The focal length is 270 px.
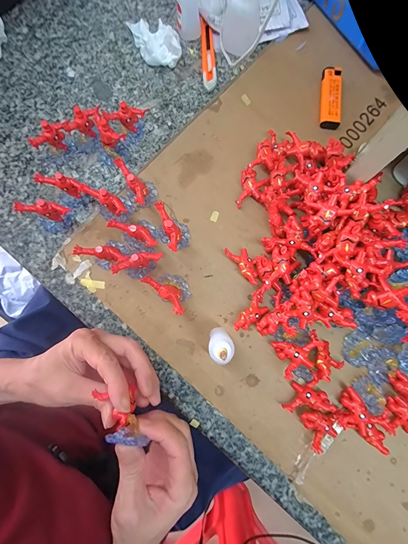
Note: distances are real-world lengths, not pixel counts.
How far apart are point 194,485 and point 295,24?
0.544 m

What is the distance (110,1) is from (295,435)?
1.980 ft

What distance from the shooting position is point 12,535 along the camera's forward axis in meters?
0.181

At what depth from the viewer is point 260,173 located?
1.062ft

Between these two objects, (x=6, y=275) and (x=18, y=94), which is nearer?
(x=18, y=94)

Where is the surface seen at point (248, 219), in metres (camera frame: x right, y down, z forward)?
(0.052, -0.062, 0.321)

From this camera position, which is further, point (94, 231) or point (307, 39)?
point (307, 39)

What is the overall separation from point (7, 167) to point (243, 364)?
36.5 cm

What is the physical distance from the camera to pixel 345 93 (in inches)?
13.89

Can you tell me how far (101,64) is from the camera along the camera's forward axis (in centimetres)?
36.3

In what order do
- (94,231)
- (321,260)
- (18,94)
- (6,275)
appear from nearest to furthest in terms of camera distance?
(321,260) < (94,231) < (18,94) < (6,275)

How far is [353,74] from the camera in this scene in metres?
0.359

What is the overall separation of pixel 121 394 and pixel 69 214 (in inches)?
8.64

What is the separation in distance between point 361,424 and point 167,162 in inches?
13.78

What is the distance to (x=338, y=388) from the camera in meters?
0.287

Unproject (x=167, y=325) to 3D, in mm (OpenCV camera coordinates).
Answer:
(-40, 59, 299)

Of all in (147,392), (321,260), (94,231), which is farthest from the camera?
(94,231)

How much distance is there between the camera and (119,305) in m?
0.303

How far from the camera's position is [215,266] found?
12.17 inches

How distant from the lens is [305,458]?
0.277 m

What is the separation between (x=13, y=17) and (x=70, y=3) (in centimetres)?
7.9

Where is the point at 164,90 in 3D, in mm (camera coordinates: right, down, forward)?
(-53, -239, 358)

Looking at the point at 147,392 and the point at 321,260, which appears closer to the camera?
the point at 147,392
